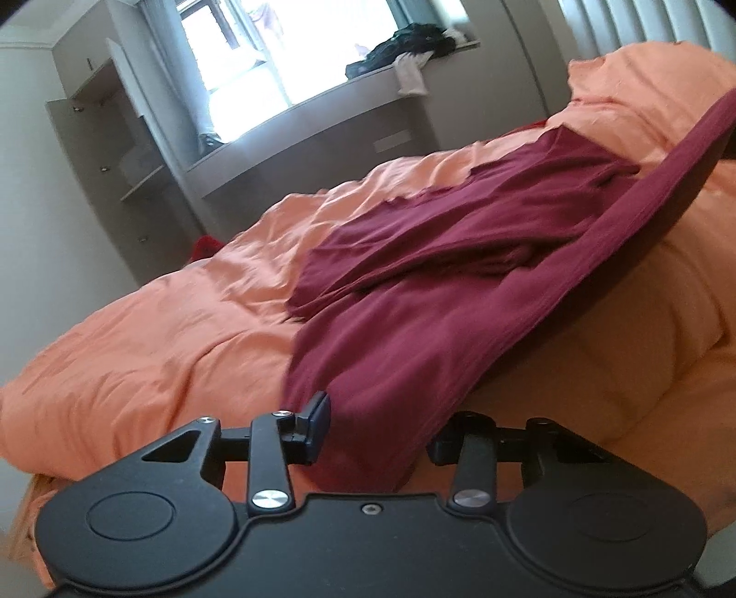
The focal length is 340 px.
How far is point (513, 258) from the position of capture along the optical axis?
0.220 metres

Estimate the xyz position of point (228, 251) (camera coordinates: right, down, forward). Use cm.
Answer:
(-37.5, -16.5, 82.2)

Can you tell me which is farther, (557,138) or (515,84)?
(515,84)

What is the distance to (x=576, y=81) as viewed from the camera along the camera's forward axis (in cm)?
69.9

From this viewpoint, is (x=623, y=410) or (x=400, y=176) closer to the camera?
(x=623, y=410)

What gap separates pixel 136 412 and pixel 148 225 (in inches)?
85.37

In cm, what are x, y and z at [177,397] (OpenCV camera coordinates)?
(-17.5, 7.3, 26.5)

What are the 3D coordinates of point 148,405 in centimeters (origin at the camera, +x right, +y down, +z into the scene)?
(-21.3, 8.5, 26.7)

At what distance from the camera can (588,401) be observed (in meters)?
0.160

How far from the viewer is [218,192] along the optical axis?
1913 mm

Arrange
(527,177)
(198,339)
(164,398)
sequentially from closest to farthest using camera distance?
(164,398) → (527,177) → (198,339)

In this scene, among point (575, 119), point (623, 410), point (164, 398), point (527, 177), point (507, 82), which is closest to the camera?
point (623, 410)

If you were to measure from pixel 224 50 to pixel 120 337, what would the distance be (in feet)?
7.839

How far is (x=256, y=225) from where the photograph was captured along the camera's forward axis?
0.799m

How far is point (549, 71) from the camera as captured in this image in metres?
1.457

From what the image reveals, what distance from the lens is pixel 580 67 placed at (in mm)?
703

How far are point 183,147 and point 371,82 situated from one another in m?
1.158

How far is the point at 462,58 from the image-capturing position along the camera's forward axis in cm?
143.4

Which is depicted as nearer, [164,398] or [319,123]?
[164,398]

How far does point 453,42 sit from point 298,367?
195.9 cm

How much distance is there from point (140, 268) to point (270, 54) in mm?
1711

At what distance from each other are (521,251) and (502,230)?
0.030 m

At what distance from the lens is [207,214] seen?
1.707m
